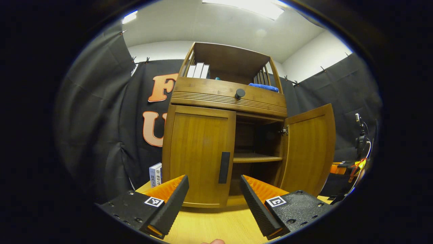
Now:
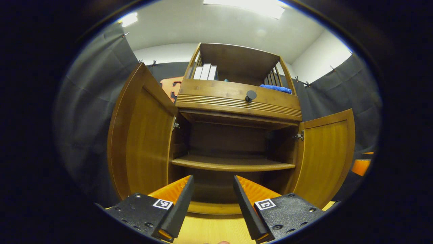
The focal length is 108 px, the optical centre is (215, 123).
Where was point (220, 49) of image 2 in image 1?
[212, 49]
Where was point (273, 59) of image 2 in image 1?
[263, 59]
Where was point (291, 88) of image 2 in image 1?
[278, 87]
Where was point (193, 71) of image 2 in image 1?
[186, 69]
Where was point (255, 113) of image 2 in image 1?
[244, 109]
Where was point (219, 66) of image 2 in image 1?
[211, 65]
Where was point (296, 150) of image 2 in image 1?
[282, 144]
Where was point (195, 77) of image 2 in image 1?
[188, 75]
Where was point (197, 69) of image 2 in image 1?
[190, 68]
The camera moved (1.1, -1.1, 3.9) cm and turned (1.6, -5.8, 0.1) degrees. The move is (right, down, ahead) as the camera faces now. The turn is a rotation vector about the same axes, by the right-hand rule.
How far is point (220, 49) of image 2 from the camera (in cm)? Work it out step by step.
Same point in image 1: (212, 49)
Lens distortion: too large to triangulate
Depth by eye ≈ 60.4 cm
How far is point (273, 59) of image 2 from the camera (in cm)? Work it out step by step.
Same point in image 1: (263, 59)
Lens distortion: too large to triangulate
Depth by eye ≈ 58.9 cm
